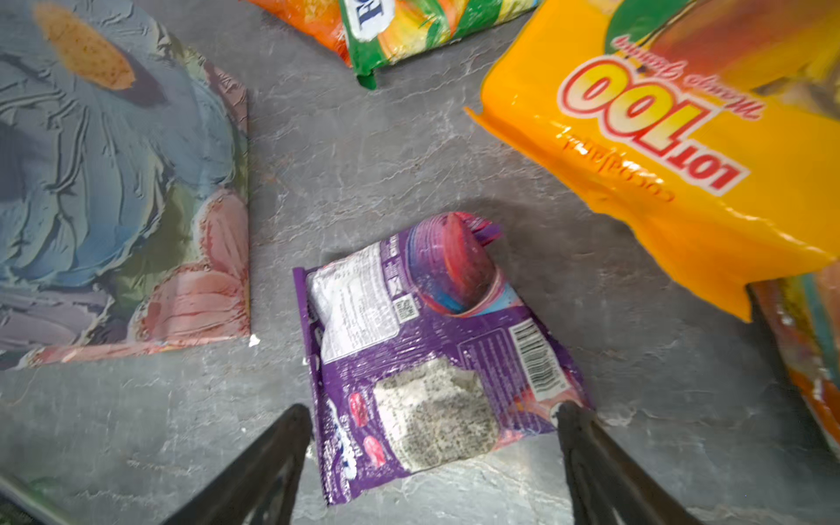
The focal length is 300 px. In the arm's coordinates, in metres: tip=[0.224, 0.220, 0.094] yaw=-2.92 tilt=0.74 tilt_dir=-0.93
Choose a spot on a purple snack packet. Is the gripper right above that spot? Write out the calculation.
Purple snack packet: pixel (441, 374)
Spot straight below the gripper: (466, 384)
Gap right in the picture ≈ -0.012 m
Gap up in the picture ≈ 0.004 m
Picture right, in the arm's axes = (cos(yaw), sin(yaw)) = (cos(-2.92), sin(-2.92)) = (-0.976, -0.220)
Picture up, in the arm's axes = (-sin(yaw), cos(yaw)) = (0.220, -0.976)
Move = gap right · picture right + gap up · picture up = -0.012 · (-0.976, -0.220) + 0.004 · (0.220, -0.976) = (0.013, -0.001) m
Goal = tip + move = (0.224, 0.220) + (0.013, -0.001) = (0.237, 0.219) m
Distance to move = √(0.013² + (-0.001)²) = 0.013 m
Lined up (within 0.02 m)? 0.013 < 0.02, so yes
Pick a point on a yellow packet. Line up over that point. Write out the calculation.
Yellow packet: pixel (672, 103)
Spot straight below the gripper: (466, 384)
Gap right in the picture ≈ 0.087 m
Gap up in the picture ≈ 0.102 m
Picture right, in the arm's axes = (cos(yaw), sin(yaw)) = (cos(-2.92), sin(-2.92)) = (-0.976, -0.220)
Picture up, in the arm's axes = (-sin(yaw), cos(yaw)) = (0.220, -0.976)
Move = gap right · picture right + gap up · picture up = 0.087 · (-0.976, -0.220) + 0.102 · (0.220, -0.976) = (-0.062, -0.119) m
Goal = tip + move = (0.224, 0.220) + (-0.062, -0.119) = (0.162, 0.101) m
Distance to move = √((-0.062)² + (-0.119)²) = 0.134 m
Lined up to begin with (within 0.02 m)? 0.134 ≥ 0.02, so no
